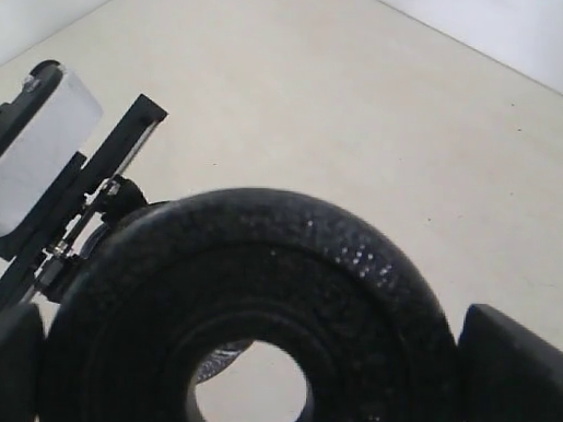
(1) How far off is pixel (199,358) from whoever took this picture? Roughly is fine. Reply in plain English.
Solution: It's roughly 98 mm from the lens.
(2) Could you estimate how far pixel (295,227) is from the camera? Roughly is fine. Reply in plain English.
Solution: I'd say 98 mm.
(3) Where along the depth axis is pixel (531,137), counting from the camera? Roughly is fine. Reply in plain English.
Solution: Estimated at 473 mm.
